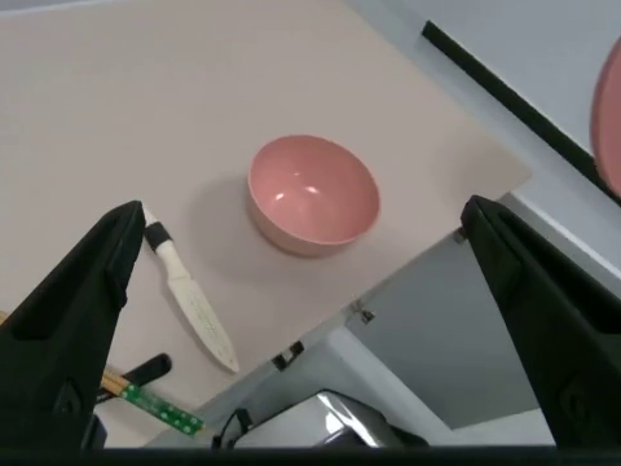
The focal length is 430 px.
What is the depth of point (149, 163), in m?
0.51
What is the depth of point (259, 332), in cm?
42.9
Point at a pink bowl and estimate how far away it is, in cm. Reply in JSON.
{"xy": [313, 192], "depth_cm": 52.4}
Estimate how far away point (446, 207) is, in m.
0.59
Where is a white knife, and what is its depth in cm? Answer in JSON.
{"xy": [190, 297], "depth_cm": 42.5}
